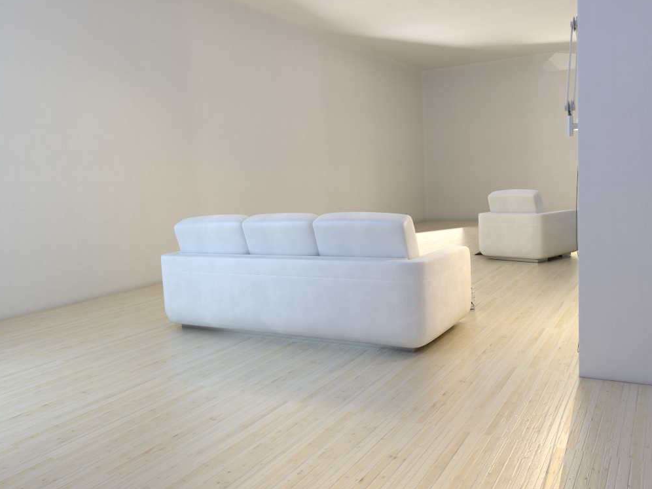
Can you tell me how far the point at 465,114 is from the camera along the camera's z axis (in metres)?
13.5

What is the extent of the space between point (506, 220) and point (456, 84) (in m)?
7.49

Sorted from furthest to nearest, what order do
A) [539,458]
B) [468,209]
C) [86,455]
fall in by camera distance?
[468,209] > [86,455] > [539,458]

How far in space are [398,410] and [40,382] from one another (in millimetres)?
2075

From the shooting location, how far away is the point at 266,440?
241 centimetres

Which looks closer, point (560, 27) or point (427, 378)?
point (427, 378)

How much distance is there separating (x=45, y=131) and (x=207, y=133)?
88.6 inches

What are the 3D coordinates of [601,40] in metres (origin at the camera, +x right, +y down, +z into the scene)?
(1.31, -0.97, 2.74)

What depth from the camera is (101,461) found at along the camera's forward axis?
2308 millimetres

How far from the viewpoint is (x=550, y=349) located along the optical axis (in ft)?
11.3

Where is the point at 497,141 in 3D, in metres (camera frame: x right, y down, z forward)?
(3.89, -2.35, 13.17)

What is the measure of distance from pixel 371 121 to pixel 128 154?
620 centimetres

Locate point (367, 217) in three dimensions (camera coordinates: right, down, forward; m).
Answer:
(0.26, -0.17, 3.58)

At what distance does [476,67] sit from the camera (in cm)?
1321

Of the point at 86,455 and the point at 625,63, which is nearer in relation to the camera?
the point at 86,455

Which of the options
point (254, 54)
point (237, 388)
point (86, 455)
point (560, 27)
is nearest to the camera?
point (86, 455)

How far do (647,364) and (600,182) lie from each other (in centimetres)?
91

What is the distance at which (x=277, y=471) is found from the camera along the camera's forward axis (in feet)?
7.06

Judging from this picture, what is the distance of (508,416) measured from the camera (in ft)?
8.32

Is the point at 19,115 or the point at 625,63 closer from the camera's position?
the point at 625,63

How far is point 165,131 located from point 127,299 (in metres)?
2.11

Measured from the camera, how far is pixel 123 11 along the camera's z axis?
20.4 ft

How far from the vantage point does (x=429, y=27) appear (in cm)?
983
